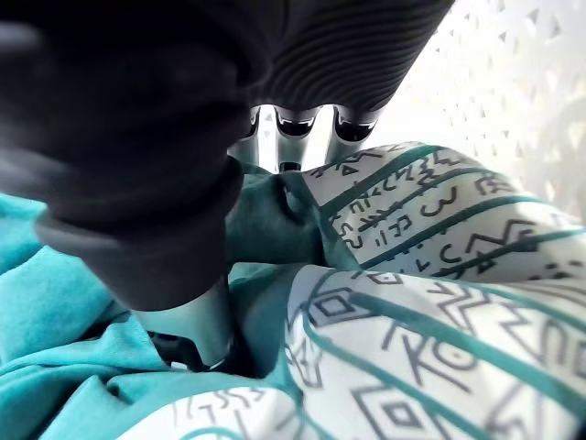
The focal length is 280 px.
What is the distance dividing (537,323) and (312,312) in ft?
0.143

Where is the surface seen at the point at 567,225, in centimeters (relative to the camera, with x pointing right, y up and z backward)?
(7.4, 0.1, -7.2)

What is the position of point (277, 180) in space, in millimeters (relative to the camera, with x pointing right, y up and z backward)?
(-2, 18, -100)

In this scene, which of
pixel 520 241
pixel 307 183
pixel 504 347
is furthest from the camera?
pixel 307 183

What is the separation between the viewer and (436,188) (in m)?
0.079

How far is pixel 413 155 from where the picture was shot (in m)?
0.086

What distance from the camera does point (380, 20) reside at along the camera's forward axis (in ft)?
0.201

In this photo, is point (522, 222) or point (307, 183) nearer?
point (522, 222)

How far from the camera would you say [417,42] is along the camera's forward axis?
7.0 centimetres

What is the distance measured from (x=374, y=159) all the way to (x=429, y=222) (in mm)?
28

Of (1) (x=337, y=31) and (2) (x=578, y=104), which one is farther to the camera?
(2) (x=578, y=104)

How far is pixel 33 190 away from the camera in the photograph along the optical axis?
0.152 feet

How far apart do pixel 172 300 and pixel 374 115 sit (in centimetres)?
8.1

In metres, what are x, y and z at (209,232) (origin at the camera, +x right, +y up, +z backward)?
(-0.017, 0.000, -0.061)

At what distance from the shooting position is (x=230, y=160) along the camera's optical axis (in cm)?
6.3

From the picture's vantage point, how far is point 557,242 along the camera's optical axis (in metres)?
0.070

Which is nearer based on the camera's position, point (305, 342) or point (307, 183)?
point (305, 342)

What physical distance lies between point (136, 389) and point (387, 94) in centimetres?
11.1

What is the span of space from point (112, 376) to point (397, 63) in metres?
0.119

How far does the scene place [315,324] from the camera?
0.218ft

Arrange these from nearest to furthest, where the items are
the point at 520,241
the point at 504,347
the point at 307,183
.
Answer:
the point at 504,347 → the point at 520,241 → the point at 307,183

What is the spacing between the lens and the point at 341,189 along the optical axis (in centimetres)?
9.4

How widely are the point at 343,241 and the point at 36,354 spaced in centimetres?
10.0
